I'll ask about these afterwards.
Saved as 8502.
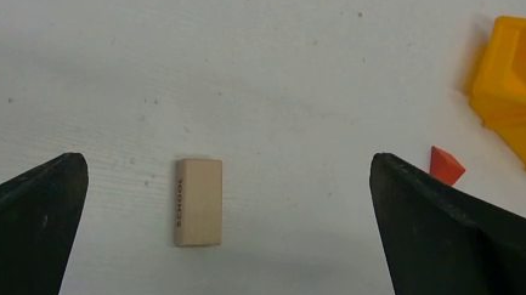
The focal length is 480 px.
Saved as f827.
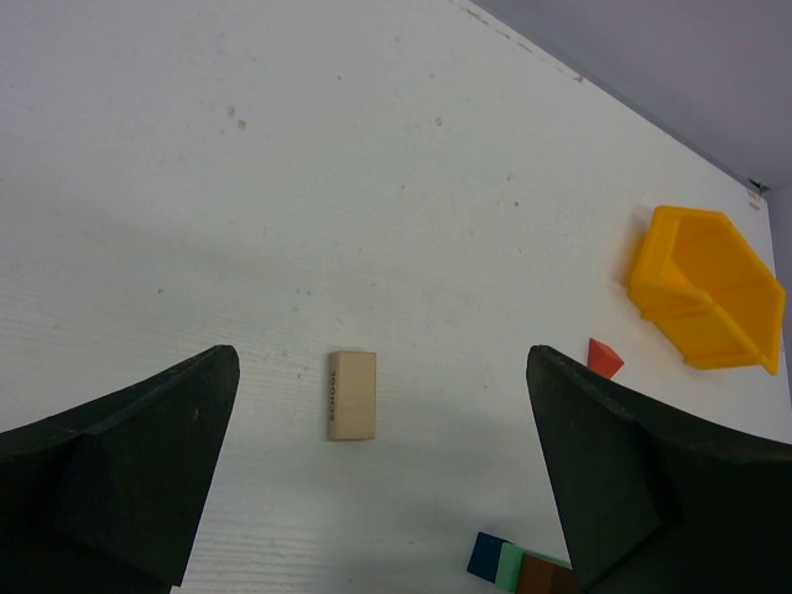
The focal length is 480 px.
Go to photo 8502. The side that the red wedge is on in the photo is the right.
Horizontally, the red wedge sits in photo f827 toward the right.
